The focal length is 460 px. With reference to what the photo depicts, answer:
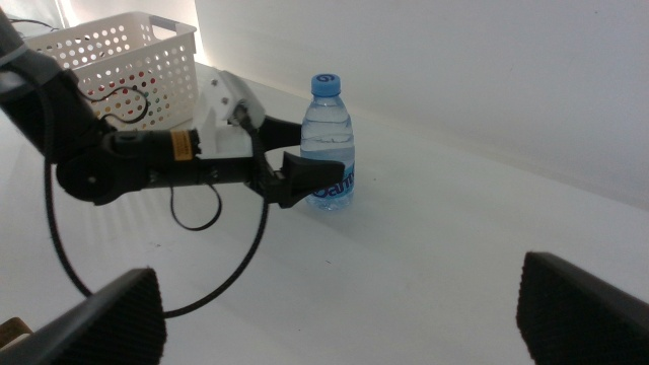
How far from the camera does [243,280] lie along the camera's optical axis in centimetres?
47.7

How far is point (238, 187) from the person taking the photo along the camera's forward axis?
0.604 m

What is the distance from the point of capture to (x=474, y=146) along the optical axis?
73.4cm

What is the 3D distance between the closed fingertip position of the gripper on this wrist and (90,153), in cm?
33.7

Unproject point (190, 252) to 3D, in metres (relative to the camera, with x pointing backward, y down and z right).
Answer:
(-0.509, 0.079, -0.148)

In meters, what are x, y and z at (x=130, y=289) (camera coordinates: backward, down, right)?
(-0.105, 0.025, -0.044)

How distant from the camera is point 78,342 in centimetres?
8.7

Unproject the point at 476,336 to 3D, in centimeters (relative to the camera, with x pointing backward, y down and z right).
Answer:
(-42.7, 14.3, 14.1)

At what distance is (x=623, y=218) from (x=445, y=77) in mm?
306

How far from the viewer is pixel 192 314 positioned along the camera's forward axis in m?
0.443

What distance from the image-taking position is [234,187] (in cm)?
60.4

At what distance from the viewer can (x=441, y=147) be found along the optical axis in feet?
2.254

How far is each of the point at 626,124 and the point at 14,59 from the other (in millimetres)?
655

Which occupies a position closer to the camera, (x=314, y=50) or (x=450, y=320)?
(x=450, y=320)

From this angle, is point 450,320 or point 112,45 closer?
point 450,320

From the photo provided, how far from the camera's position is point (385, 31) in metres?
0.725

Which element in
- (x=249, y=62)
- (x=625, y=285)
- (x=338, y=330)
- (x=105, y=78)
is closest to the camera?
(x=338, y=330)

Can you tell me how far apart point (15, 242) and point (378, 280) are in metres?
0.412

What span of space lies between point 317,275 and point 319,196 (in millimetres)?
103

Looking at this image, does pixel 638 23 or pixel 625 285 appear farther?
pixel 638 23

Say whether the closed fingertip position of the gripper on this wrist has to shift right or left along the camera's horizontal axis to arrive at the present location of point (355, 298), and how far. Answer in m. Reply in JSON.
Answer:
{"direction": "right", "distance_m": 0.025}

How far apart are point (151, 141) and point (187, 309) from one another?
0.165m

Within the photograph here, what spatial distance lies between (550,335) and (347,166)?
432mm

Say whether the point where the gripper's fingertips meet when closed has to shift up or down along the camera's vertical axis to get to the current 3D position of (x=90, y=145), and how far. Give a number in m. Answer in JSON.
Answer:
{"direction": "up", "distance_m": 0.062}

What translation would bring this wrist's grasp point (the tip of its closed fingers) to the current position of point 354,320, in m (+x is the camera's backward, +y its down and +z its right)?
(-0.320, 0.101, 0.022)

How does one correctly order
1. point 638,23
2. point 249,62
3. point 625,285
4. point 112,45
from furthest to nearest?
1. point 249,62
2. point 112,45
3. point 638,23
4. point 625,285

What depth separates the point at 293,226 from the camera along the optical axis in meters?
0.542
